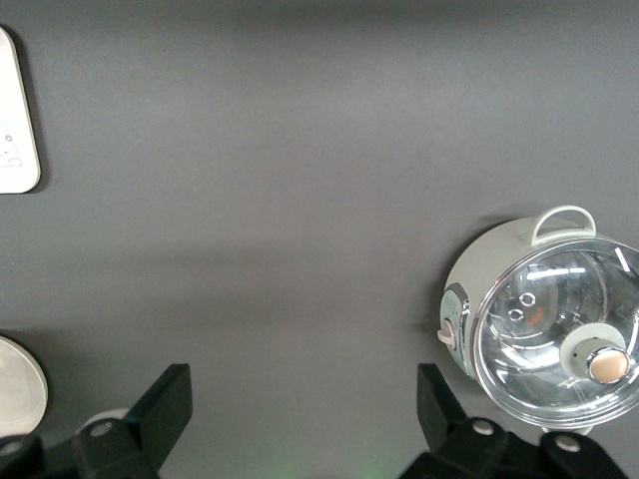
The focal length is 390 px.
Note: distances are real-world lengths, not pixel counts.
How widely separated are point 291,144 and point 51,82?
0.327m

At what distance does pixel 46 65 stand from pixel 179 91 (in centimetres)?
17.6

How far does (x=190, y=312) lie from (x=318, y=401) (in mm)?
247

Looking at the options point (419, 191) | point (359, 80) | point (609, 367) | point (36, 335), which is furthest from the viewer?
point (36, 335)

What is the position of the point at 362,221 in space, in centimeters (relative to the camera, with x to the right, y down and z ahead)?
(5.7, -2.8, 54.4)

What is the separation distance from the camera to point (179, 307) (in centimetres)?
58.2

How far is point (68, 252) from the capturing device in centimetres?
56.4

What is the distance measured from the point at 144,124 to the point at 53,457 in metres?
0.497

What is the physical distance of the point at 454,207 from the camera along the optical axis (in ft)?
1.763

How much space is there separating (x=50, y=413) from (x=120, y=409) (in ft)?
0.389

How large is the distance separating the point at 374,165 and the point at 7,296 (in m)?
0.586

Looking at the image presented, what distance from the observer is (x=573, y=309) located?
0.497 metres

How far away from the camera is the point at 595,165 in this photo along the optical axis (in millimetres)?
520

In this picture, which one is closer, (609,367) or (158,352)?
(609,367)

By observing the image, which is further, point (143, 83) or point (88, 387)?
point (88, 387)

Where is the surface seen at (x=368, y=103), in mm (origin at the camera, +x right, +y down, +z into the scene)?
(61, -181, 506)

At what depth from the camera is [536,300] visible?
1.451 ft

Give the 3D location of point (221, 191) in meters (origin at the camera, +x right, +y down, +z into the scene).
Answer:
(-0.140, -0.070, 0.537)

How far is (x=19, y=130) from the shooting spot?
517 millimetres

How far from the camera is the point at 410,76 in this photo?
497mm

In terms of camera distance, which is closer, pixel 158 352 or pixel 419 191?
pixel 419 191

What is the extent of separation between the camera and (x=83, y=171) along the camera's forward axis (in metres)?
0.534

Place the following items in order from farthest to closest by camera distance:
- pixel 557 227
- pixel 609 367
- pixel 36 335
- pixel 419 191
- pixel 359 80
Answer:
1. pixel 36 335
2. pixel 419 191
3. pixel 359 80
4. pixel 557 227
5. pixel 609 367
